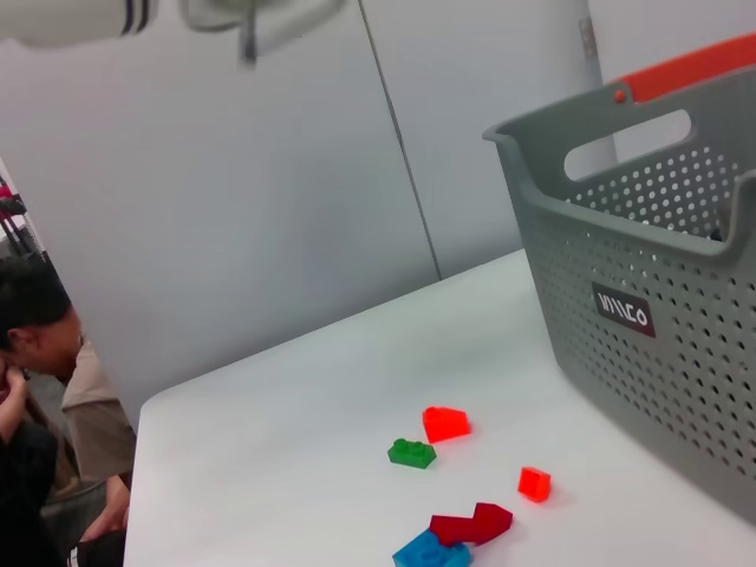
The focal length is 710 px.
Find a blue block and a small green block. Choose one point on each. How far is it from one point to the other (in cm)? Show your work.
Blue block: pixel (427, 543), depth ≈ 41.3 cm
Small green block: pixel (414, 454), depth ≈ 51.1 cm
Gap across the image ≈ 2.8 cm
Depth gap = 51.1 - 41.3 = 9.8 cm
Straight-line distance = sqrt(gap across the image^2 + depth gap^2) = sqrt(2.8^2 + 9.8^2) = 10.2 cm
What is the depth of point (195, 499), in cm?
56.2
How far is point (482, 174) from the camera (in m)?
0.866
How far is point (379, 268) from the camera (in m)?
0.859
